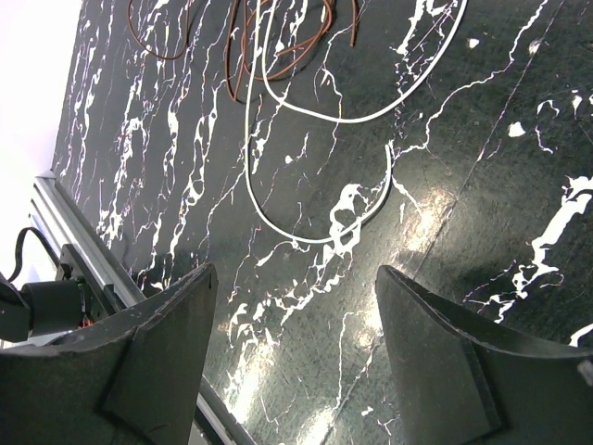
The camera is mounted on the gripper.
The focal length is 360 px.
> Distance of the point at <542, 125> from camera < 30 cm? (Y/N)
Y.
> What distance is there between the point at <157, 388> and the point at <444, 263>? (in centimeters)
14.3 cm.
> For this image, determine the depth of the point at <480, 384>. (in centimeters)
6.4 cm.
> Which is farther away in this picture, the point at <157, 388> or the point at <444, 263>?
The point at <444, 263>.
